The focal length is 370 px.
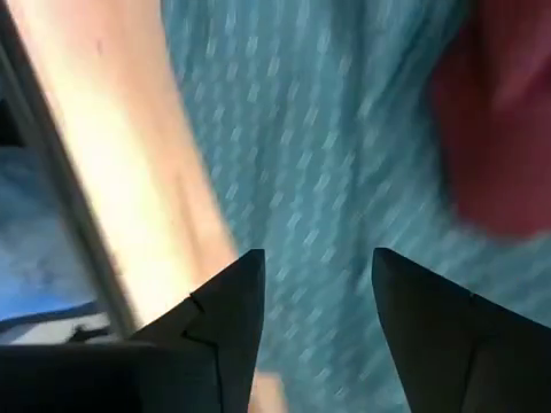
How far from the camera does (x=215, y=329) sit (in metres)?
0.063

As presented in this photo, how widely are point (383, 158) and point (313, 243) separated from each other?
53 millimetres

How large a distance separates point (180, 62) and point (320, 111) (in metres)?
0.066

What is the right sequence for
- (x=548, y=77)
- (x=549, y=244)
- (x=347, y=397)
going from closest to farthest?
(x=548, y=77)
(x=549, y=244)
(x=347, y=397)

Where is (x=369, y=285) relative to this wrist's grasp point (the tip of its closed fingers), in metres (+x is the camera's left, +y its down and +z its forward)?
(-0.033, 0.022, 0.081)

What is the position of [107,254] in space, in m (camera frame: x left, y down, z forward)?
(0.092, 0.026, 0.207)

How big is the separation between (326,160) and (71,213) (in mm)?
137

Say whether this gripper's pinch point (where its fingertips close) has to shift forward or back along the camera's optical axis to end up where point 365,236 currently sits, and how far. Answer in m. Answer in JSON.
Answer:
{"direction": "forward", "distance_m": 0.072}

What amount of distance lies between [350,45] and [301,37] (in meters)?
0.021

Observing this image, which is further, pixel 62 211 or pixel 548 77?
pixel 62 211

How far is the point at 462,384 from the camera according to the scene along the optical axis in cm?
5.9

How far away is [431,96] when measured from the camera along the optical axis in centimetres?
15.0

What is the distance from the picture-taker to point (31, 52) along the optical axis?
0.175 meters

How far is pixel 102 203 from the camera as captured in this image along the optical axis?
0.197m

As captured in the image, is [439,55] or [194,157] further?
[194,157]

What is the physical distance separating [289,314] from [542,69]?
0.157 metres

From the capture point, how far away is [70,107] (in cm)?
18.1

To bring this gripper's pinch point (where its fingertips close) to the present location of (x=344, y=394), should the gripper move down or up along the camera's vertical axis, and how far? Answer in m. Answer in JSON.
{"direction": "down", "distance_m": 0.091}

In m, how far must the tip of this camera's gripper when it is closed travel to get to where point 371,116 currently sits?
0.079

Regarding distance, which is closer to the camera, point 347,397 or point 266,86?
point 266,86

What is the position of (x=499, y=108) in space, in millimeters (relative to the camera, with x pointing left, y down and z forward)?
(-87, -38, 139)

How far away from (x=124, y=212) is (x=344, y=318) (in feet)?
0.421

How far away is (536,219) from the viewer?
156 mm

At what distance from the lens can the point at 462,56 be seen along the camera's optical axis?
139mm

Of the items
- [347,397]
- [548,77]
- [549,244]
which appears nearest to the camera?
[548,77]

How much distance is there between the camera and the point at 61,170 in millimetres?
194

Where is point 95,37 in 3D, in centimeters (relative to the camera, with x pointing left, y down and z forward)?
(8.0, -7.5, 16.8)
